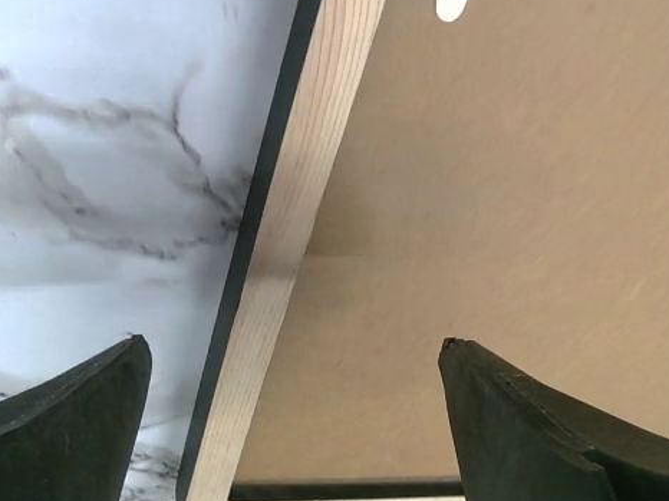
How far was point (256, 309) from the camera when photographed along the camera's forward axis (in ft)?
0.537

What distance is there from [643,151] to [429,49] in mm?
91

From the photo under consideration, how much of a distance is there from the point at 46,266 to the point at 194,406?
0.239 ft

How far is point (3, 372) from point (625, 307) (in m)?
0.233

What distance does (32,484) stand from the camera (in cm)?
8.3

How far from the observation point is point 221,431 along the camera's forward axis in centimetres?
18.3

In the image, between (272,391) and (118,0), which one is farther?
(272,391)

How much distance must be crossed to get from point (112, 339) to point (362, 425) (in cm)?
10.1

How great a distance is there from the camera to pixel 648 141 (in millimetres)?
195

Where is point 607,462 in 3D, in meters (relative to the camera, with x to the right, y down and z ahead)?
(0.035, 0.027, 0.070)

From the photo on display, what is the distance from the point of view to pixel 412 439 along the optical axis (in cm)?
23.3

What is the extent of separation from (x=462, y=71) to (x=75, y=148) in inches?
4.32

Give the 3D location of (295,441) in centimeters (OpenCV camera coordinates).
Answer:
(-1.5, 7.4, 21.4)

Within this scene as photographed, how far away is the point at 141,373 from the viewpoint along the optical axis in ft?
0.462

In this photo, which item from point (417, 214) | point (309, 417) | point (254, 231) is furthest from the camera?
point (309, 417)

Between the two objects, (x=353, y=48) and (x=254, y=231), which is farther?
(x=254, y=231)

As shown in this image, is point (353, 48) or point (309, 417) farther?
point (309, 417)

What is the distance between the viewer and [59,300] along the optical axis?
16.7 cm

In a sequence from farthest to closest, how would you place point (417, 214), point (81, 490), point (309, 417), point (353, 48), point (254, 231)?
point (309, 417) → point (417, 214) → point (254, 231) → point (353, 48) → point (81, 490)

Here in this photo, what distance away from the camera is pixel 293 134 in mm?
142

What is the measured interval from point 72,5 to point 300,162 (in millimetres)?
65

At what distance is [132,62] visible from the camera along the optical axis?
14.4cm

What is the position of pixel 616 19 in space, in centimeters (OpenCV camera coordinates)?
(8.4, -6.9, 17.1)
